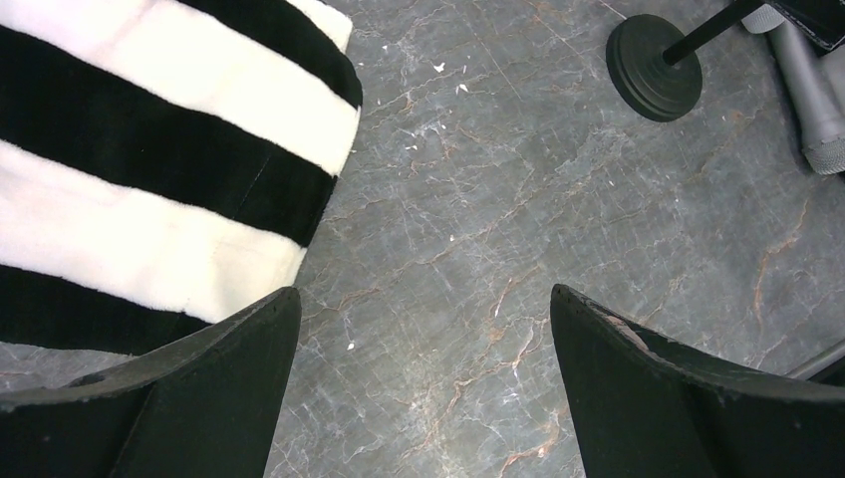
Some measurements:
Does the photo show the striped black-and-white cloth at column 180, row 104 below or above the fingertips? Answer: The striped black-and-white cloth at column 180, row 104 appears above the fingertips in the photo.
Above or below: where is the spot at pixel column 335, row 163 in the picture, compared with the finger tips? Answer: The spot at pixel column 335, row 163 appears above the finger tips in the picture.
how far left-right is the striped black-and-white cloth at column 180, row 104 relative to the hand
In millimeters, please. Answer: Estimate: 138 millimeters to the left.
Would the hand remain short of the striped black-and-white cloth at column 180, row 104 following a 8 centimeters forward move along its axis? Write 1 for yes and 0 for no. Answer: 1
